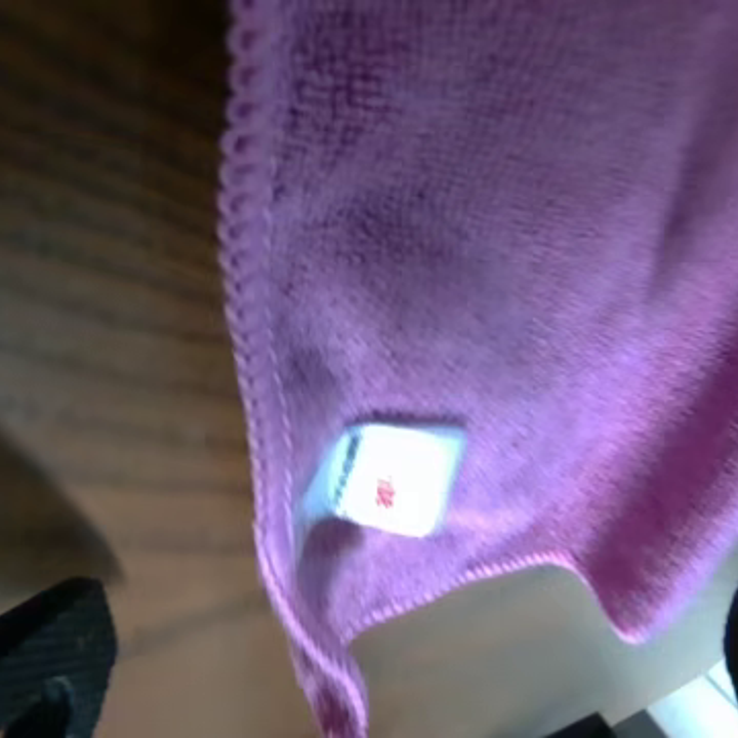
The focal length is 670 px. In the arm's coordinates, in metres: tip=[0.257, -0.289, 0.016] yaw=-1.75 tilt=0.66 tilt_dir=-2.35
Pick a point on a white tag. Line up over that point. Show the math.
White tag: at (382, 484)
Where the gripper would land: (333, 503)
Offset right in the image ~ 0.009 m
Offset up in the image ~ 0.000 m
Image right, in the arm's axes = (cos(yaw), sin(yaw)) = (cos(-1.75), sin(-1.75)) = (-0.178, -0.984)
Image up, in the arm's axes = (-sin(yaw), cos(yaw)) = (0.984, -0.178)
Move = offset right * image right + offset up * image up = 0.009 * (-0.178, -0.984) + 0.000 * (0.984, -0.178) = (-0.002, -0.009) m
Target = tip + move = (0.257, -0.289) + (-0.002, -0.009) = (0.255, -0.298) m
Length of the move = sqrt((-0.002)**2 + (-0.009)**2) = 0.009 m
Lined up already (within 0.02 m)? 0.009 < 0.02, so yes
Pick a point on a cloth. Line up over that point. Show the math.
Cloth: at (636, 234)
Where the gripper would land: (333, 503)
Offset right in the image ~ 0.061 m
Offset up in the image ~ 0.027 m
Image right, in the arm's axes = (cos(yaw), sin(yaw)) = (cos(-1.75), sin(-1.75)) = (-0.178, -0.984)
Image up, in the arm's axes = (-sin(yaw), cos(yaw)) = (0.984, -0.178)
Move = offset right * image right + offset up * image up = 0.061 * (-0.178, -0.984) + 0.027 * (0.984, -0.178) = (0.016, -0.065) m
Target = tip + move = (0.257, -0.289) + (0.016, -0.065) = (0.273, -0.354) m
Length of the move = sqrt(0.016**2 + (-0.065)**2) = 0.067 m
Lined up already (within 0.02 m)? 0.067 >= 0.02, so no
